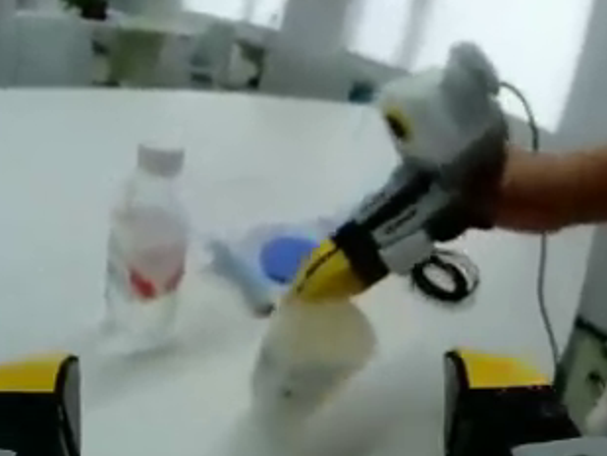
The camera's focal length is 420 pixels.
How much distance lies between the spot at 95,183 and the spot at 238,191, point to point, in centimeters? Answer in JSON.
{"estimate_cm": 23}

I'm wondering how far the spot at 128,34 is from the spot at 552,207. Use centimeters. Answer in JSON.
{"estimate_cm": 400}

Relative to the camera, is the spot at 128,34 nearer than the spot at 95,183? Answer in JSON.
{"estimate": false}

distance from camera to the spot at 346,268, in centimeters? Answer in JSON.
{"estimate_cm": 27}

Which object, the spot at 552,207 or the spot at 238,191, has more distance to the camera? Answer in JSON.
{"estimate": "spot at 238,191"}

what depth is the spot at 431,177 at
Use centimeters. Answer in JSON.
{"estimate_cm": 28}

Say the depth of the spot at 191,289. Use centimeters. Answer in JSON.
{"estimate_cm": 42}

